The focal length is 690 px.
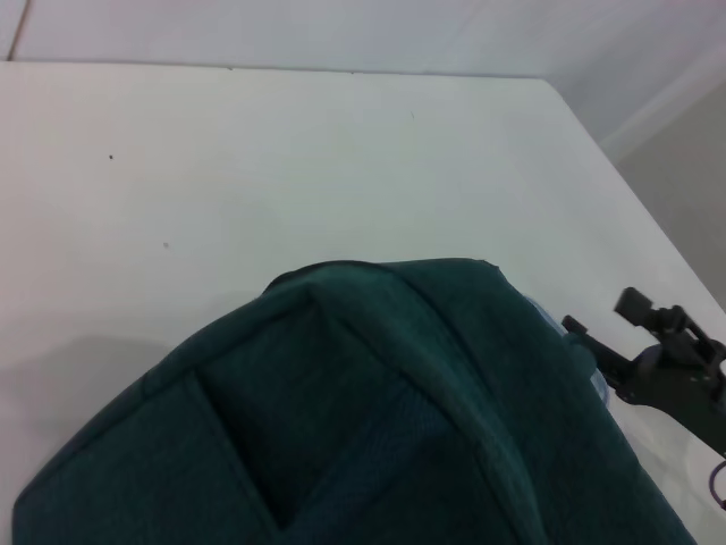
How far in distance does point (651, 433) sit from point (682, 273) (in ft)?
0.887

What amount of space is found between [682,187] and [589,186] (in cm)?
84.6

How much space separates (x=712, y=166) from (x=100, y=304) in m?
1.413

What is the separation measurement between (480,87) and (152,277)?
0.476 m

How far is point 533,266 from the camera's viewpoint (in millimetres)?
598

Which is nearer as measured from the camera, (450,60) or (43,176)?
(43,176)

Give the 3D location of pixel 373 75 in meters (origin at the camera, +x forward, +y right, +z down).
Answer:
(0.602, 0.016, -0.174)

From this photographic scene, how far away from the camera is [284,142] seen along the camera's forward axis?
48.2 cm

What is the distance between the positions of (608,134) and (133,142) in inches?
41.10

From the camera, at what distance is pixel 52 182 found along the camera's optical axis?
35.2cm

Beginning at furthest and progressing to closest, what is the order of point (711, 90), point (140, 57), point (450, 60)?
point (711, 90) > point (450, 60) > point (140, 57)

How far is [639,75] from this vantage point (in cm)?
103.1

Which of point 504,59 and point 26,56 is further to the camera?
point 504,59

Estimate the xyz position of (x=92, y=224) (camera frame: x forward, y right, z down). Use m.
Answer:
(0.354, -0.134, -0.026)

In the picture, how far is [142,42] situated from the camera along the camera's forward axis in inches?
16.42

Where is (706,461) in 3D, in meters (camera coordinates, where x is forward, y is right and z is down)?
(0.594, 0.298, 0.158)

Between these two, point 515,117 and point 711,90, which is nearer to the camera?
point 515,117

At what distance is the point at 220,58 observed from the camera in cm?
47.0

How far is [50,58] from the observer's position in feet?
1.282

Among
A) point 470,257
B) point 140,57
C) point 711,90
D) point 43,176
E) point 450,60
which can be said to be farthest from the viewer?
point 711,90

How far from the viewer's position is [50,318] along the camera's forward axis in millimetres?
313

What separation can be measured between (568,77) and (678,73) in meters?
0.371

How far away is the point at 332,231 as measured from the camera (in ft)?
1.523
